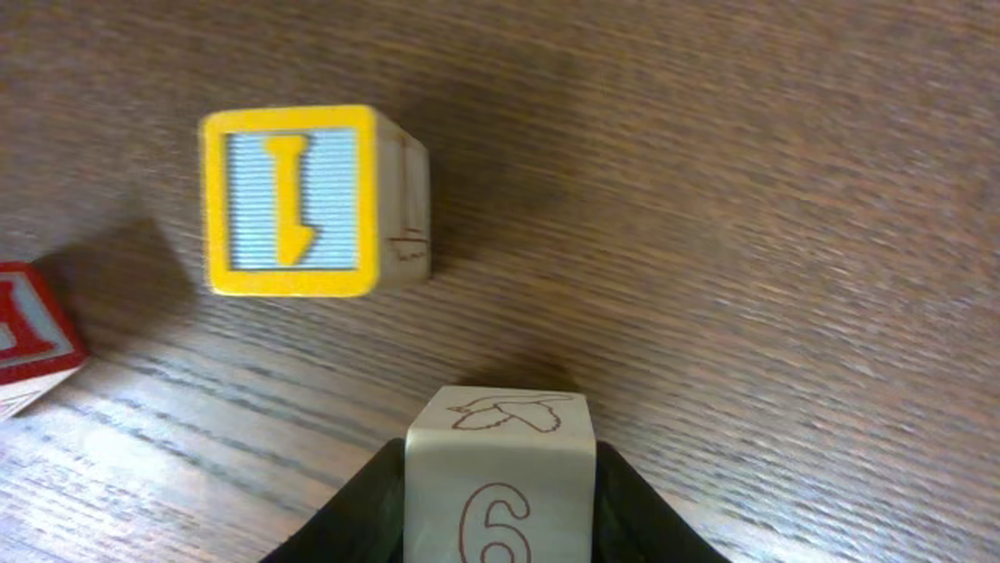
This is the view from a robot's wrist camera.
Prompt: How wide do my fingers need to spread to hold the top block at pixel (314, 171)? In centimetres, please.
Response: 4.0 centimeters

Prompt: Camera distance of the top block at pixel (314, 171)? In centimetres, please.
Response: 8.0 centimeters

